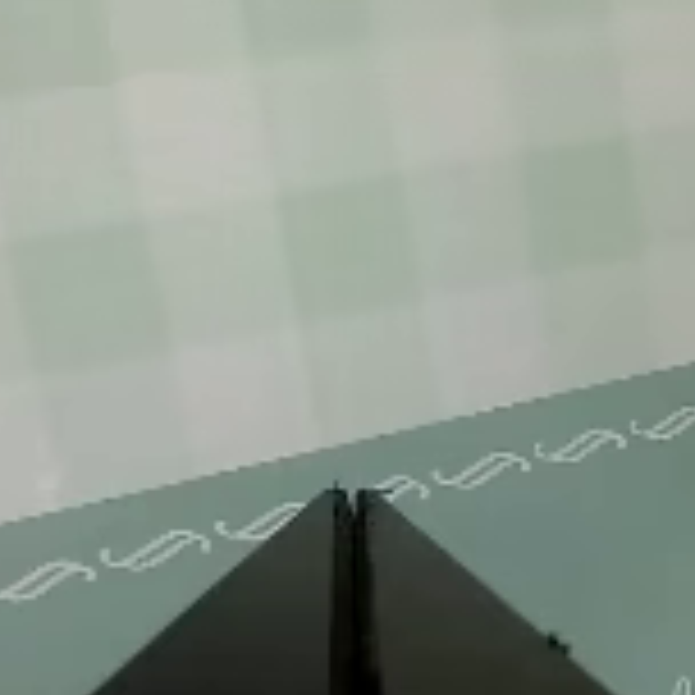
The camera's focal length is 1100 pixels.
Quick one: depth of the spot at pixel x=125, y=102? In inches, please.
12.3 inches

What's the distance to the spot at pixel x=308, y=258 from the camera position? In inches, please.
13.0 inches

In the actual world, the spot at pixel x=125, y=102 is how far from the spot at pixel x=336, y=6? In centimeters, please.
6.8 centimeters

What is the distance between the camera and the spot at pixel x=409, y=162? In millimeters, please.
335 millimeters

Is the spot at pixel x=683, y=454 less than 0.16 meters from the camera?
nope

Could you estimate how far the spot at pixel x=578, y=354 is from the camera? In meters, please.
0.353 meters

